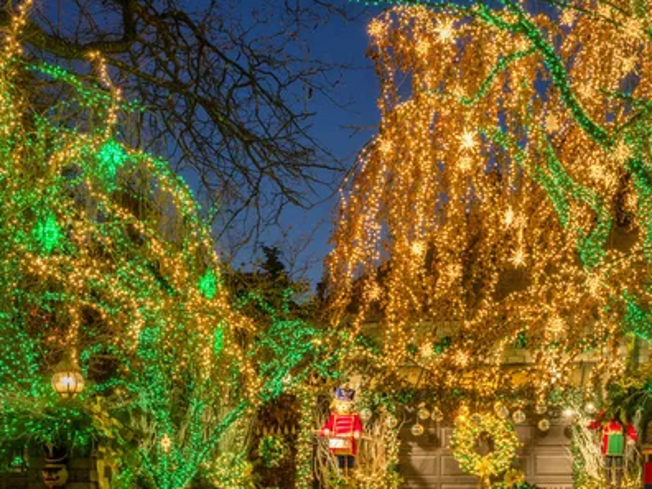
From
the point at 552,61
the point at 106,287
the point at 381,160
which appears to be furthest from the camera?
the point at 381,160

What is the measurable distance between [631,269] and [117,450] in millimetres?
8096

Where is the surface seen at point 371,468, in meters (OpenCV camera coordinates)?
(0.70, 3.47, 20.68)

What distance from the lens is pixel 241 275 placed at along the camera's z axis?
70.1 feet

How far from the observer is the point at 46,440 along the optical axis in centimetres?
1390

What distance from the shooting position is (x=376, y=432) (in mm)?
20864

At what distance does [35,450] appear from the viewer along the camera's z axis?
1412 cm

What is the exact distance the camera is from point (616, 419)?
15.0 m

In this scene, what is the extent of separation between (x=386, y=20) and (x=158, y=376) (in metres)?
6.21

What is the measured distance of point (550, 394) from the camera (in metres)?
20.1

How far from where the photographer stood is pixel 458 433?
19.9 meters

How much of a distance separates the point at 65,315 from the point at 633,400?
28.8ft

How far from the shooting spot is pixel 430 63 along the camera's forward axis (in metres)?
19.5

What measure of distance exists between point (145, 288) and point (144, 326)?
643 millimetres

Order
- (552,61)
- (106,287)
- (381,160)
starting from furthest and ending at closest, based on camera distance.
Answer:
(381,160) > (106,287) > (552,61)

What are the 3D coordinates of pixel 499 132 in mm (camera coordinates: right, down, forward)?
(2014, -1299, 15512)

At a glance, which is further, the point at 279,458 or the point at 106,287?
the point at 279,458

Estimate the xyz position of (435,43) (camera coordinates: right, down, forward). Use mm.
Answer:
(1580, -2897, 19361)

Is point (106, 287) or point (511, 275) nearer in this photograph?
point (106, 287)

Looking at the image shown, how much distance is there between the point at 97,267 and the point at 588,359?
26.7 ft

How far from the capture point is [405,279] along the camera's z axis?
19679mm

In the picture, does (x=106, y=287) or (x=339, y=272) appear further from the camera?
(x=339, y=272)

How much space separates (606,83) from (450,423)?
6.16 m
